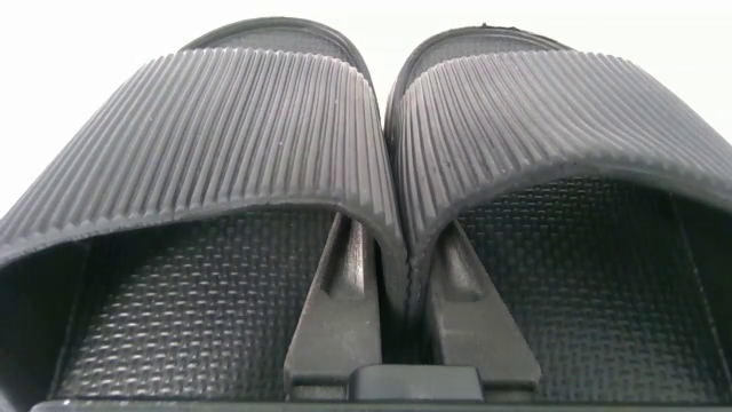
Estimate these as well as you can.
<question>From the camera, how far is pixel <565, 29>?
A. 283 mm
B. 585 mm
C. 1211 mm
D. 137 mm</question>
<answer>A. 283 mm</answer>
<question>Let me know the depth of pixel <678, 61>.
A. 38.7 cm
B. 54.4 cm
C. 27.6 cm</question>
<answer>C. 27.6 cm</answer>
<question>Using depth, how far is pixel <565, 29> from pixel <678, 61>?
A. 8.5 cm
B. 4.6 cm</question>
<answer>A. 8.5 cm</answer>
